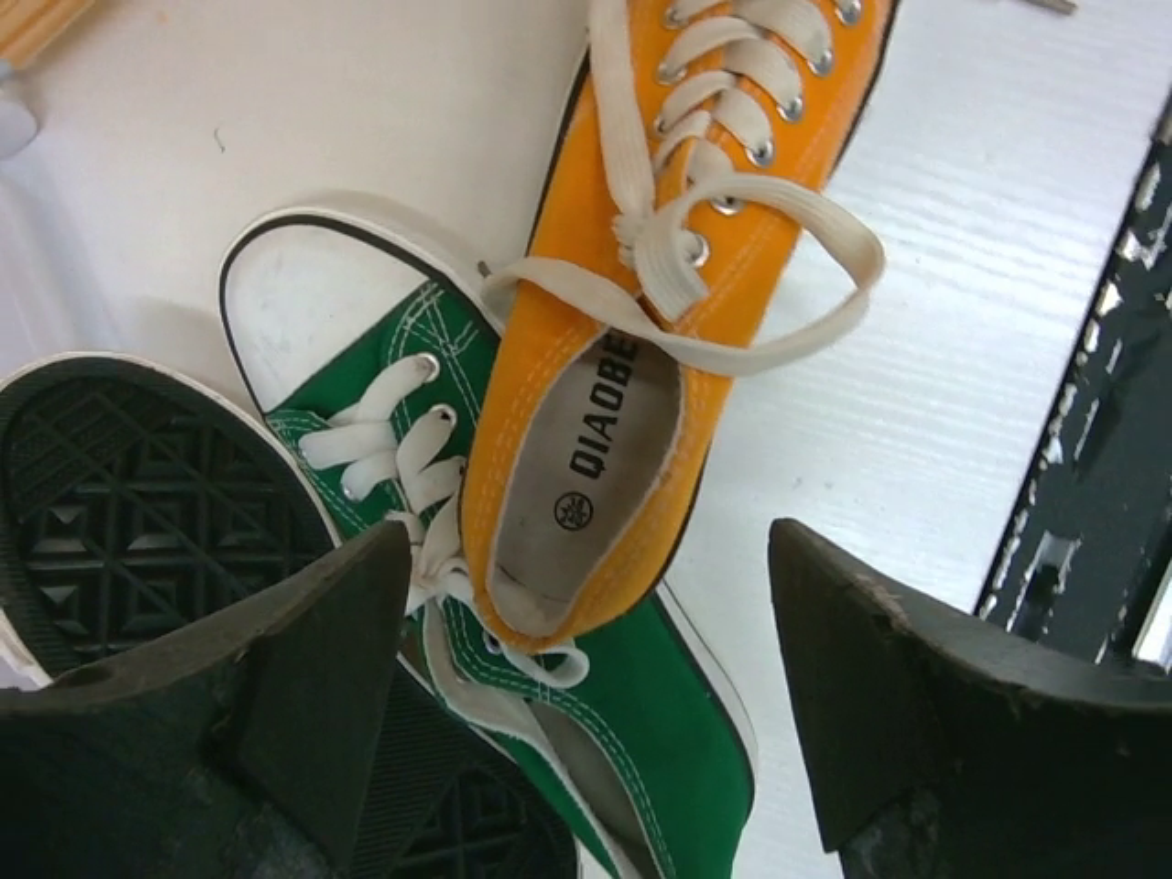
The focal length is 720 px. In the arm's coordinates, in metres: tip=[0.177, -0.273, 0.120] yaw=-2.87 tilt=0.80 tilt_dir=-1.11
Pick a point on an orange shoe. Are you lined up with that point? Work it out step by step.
Orange shoe: at (718, 108)
Going straight down, the gripper lands at: (625, 487)
Gap right in the image: about 0.027 m
Gap up in the image: about 0.096 m
Image right, in the arm's axes = (cos(yaw), sin(yaw)) = (cos(-2.87), sin(-2.87)) = (-0.963, -0.268)
Image up, in the arm's axes = (-sin(yaw), cos(yaw)) = (0.268, -0.963)
Move = gap right * image right + gap up * image up = 0.027 * (-0.963, -0.268) + 0.096 * (0.268, -0.963) = (0.000, -0.100) m
New position = tip + move = (0.177, -0.273) + (0.000, -0.100) = (0.177, -0.373) m
Distance to move = sqrt(0.000^2 + (-0.100)^2) = 0.100 m
Lined up (within 0.02 m)? 0.100 >= 0.02, so no
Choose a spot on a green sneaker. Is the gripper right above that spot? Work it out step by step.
Green sneaker: at (363, 343)
Going straight down, the gripper lands at: (625, 487)
Gap right in the image: about -0.082 m
Gap up in the image: about 0.041 m
Image right, in the arm's axes = (cos(yaw), sin(yaw)) = (cos(-2.87), sin(-2.87)) = (-0.963, -0.268)
Image up, in the arm's axes = (-sin(yaw), cos(yaw)) = (0.268, -0.963)
Move = gap right * image right + gap up * image up = -0.082 * (-0.963, -0.268) + 0.041 * (0.268, -0.963) = (0.090, -0.018) m
New position = tip + move = (0.177, -0.273) + (0.090, -0.018) = (0.267, -0.291) m
Distance to move = sqrt(0.090^2 + (-0.018)^2) = 0.092 m
Lined up (within 0.02 m)? 0.092 >= 0.02, so no
